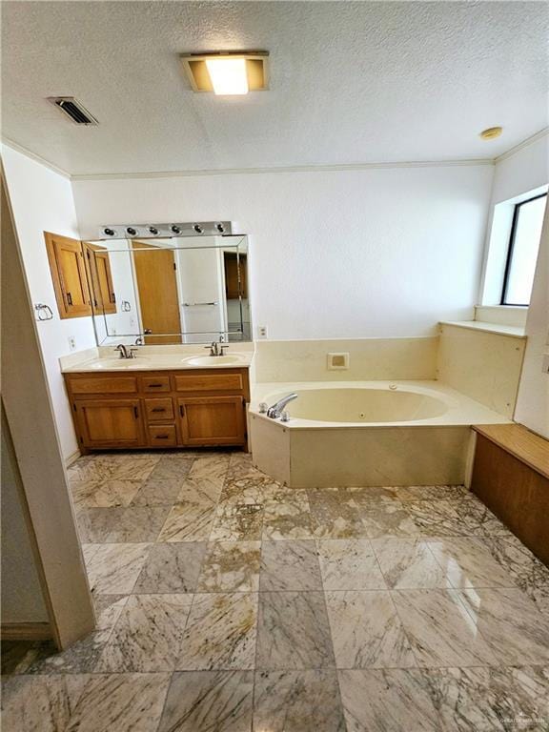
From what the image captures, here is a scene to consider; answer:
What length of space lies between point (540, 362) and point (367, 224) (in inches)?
67.1

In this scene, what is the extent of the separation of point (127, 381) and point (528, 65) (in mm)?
3041

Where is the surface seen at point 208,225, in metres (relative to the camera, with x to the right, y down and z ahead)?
(-0.60, -1.27, 2.63)

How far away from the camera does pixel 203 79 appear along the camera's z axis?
1.43 metres

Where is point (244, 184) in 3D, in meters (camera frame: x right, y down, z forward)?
(-0.26, -1.60, 2.57)

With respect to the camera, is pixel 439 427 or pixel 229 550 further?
pixel 439 427

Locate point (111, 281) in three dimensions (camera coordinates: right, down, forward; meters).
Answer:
(-1.54, -0.80, 2.78)

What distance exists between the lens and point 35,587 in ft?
3.54

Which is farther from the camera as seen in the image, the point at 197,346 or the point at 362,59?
the point at 197,346

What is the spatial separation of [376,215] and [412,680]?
2939 mm

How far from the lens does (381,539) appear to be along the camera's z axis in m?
1.59

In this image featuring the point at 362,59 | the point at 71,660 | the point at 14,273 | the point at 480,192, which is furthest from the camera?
the point at 480,192

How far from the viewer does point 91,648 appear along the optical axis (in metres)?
1.13

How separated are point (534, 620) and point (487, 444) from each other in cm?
90

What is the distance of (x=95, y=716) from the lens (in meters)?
0.94

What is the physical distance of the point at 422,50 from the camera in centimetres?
129

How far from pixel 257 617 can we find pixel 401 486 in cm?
129

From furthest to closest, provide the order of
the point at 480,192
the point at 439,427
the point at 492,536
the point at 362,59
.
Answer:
the point at 480,192 > the point at 439,427 > the point at 492,536 > the point at 362,59

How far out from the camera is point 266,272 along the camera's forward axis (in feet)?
8.97

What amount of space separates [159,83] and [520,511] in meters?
2.90

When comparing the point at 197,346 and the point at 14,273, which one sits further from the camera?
the point at 197,346

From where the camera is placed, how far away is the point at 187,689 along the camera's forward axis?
39.4 inches

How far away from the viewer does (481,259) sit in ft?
8.72
